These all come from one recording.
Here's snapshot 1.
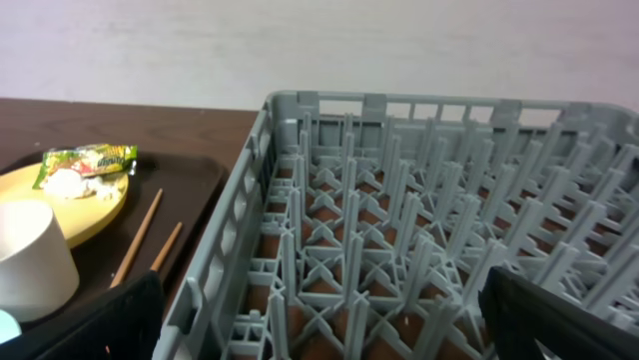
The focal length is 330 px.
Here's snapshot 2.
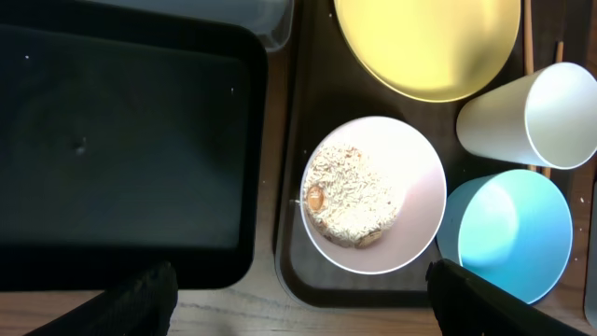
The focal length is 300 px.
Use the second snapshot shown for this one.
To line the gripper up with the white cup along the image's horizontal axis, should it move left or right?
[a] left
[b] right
b
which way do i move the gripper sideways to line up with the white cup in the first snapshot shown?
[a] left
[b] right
a
